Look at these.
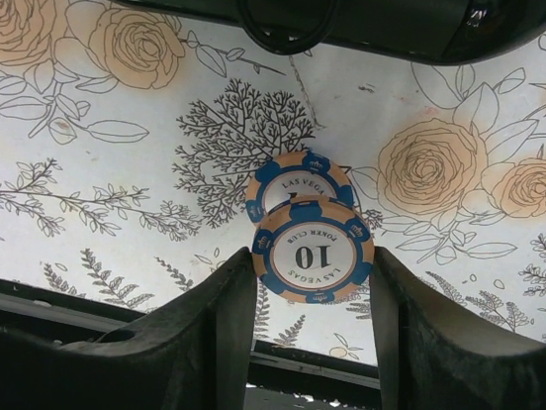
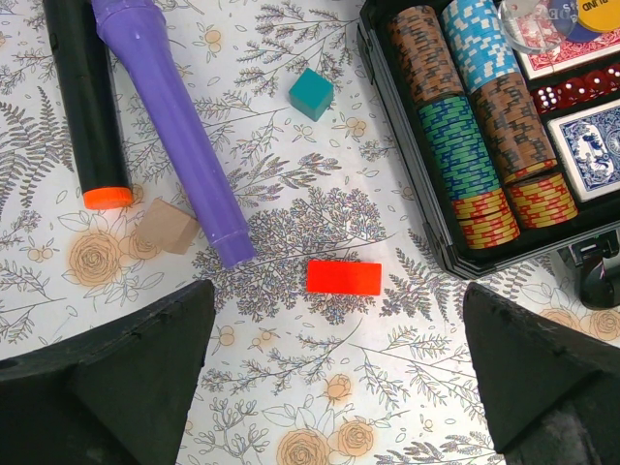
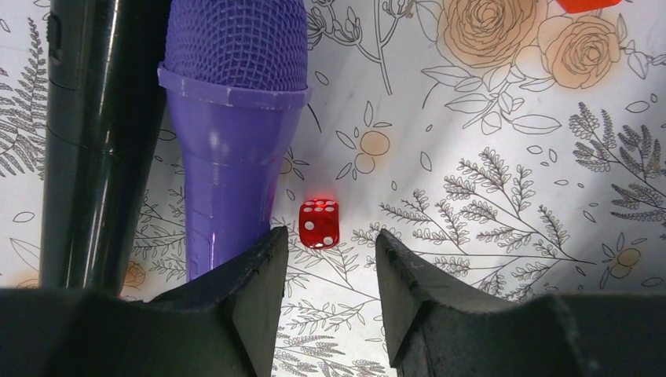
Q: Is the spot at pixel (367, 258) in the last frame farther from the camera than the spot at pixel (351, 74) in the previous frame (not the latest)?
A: no
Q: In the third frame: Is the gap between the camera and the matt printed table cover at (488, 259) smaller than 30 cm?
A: yes
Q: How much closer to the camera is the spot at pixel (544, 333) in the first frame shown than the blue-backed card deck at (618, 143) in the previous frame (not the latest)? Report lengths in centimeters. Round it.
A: 10
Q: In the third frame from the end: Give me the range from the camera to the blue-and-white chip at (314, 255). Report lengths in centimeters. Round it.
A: 14
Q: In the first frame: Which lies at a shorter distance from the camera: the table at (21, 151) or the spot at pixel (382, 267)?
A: spot at pixel (382, 267)
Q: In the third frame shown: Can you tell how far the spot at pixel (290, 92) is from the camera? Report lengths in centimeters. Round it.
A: 10
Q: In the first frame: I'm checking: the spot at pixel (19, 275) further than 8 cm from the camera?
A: yes
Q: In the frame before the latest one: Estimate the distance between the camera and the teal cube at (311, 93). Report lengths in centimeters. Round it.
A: 31
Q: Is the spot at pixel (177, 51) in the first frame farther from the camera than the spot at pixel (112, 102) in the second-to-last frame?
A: no
